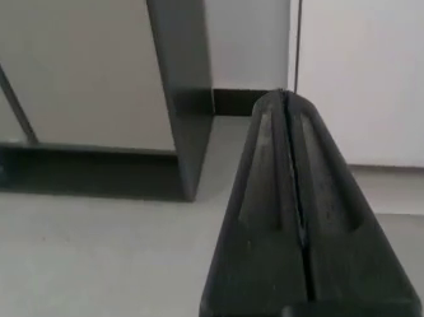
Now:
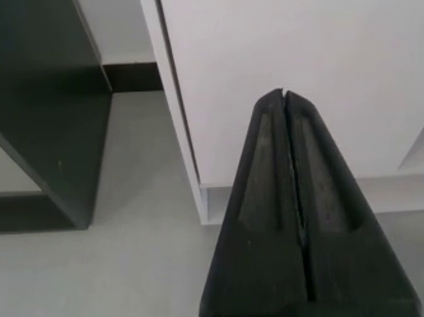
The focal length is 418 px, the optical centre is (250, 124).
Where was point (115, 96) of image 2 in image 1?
[216, 118]
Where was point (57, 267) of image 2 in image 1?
[166, 229]
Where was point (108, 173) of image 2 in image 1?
[209, 169]
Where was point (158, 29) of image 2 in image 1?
[294, 13]
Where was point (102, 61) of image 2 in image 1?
[213, 86]
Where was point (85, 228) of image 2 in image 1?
[191, 202]
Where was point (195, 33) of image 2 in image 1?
[316, 17]
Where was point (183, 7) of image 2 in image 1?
out of view
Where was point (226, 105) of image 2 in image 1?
[325, 78]
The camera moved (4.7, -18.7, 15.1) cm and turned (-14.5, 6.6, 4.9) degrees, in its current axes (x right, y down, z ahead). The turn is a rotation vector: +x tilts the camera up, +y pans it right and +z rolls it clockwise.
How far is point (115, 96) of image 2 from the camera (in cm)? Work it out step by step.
In image 1: (216, 118)
Lens distortion: small
Without the rotation = (216, 118) rotated by (14.5, -6.6, -4.9) degrees = (159, 14)
Shift in y = 14 - 96 = -82 px
Pixels from centre = 14 - 124 = -110 px
Depth = (focal length × move down - pixels from centre × move ahead) / shift = (418 × (-18.7) - (-110) × 15.1) / (-82) = (-7816.6 - (-1661)) / (-82) = -6155.6 / (-82) = 75.1 cm
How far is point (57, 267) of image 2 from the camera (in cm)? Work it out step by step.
In image 1: (166, 229)
Lens distortion: small
Without the rotation = (166, 229) rotated by (14.5, -6.6, -4.9) degrees = (123, 131)
Shift in y = 131 - 267 = -136 px
Pixels from centre = 131 - 124 = 7 px
Depth = (focal length × move down - pixels from centre × move ahead) / shift = (418 × (-18.7) - 7 × 15.1) / (-136) = (-7816.6 - 105.7) / (-136) = -7922.3 / (-136) = 58.3 cm
